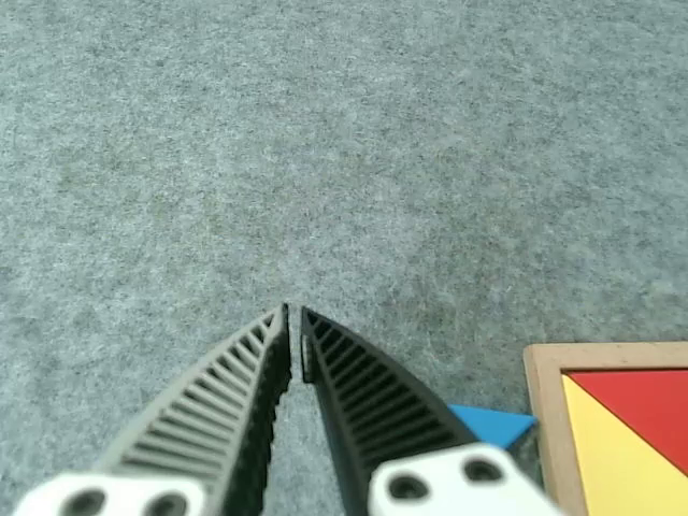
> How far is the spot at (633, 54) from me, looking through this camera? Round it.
Approx. 27 centimetres.
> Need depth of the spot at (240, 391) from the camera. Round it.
Approx. 10 centimetres.
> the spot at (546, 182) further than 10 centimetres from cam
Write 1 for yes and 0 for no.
1
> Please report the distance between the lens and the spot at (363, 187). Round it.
Approx. 23 centimetres.
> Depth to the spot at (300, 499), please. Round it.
Approx. 18 centimetres.
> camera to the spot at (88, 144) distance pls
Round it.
Approx. 24 centimetres.
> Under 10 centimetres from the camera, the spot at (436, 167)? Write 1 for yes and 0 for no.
0
